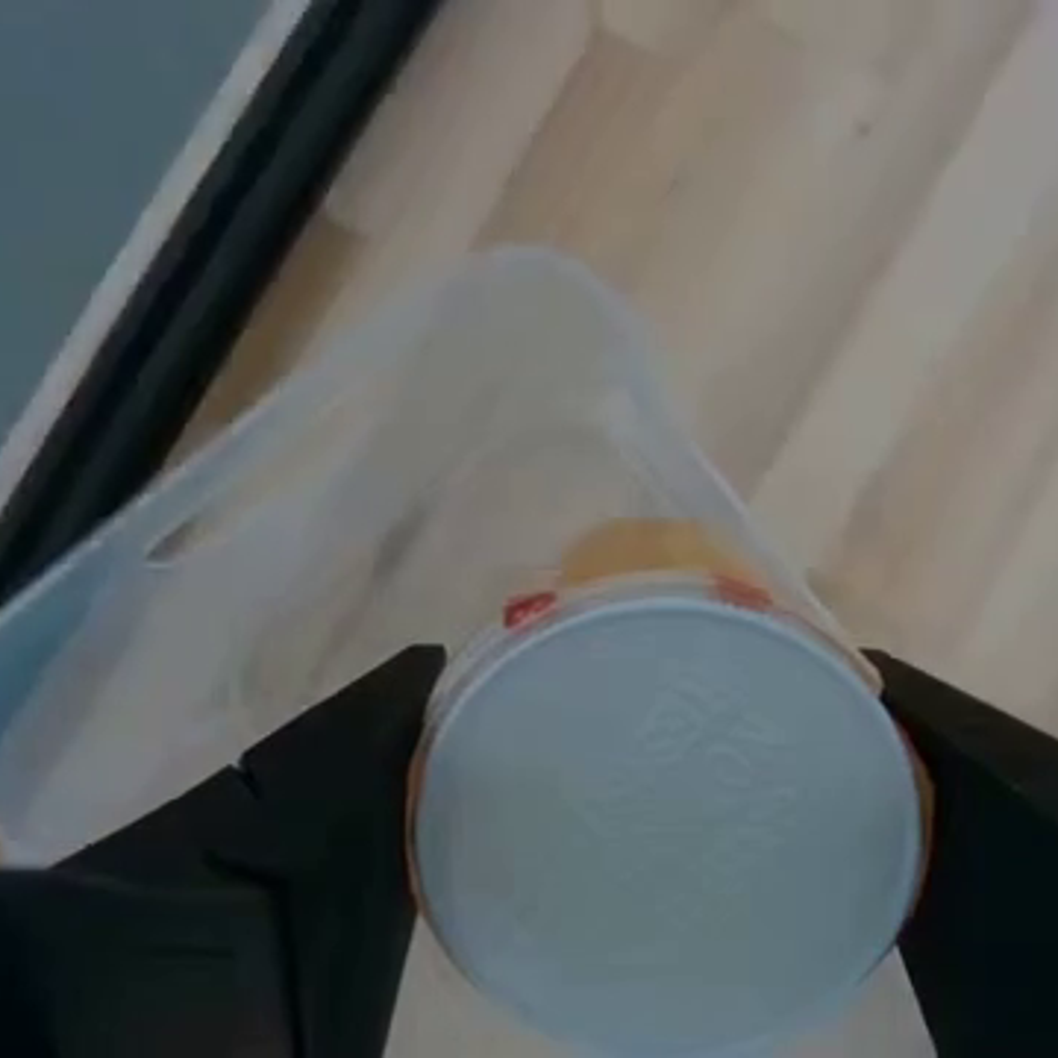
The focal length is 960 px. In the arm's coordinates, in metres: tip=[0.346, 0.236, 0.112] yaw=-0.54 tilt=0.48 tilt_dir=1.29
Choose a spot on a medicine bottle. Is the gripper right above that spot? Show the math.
Medicine bottle: pixel (668, 809)
Spot straight below the gripper: (656, 703)
Gap right in the picture ≈ 0.003 m
Gap up in the picture ≈ -0.007 m
Picture right, in the arm's axes = (cos(yaw), sin(yaw)) = (cos(-0.54), sin(-0.54)) = (0.858, -0.514)
Picture up, in the arm's axes = (-sin(yaw), cos(yaw)) = (0.514, 0.858)
Move = gap right × picture right + gap up × picture up = 0.003 × (0.858, -0.514) + (-0.007) × (0.514, 0.858) = (-0.001, -0.008) m
Goal = tip + move = (0.346, 0.236) + (-0.001, -0.008) = (0.345, 0.228) m
Length of the move = √((-0.001)² + (-0.008)²) = 0.008 m
Lined up (within 0.02 m)? 0.008 < 0.02, so yes
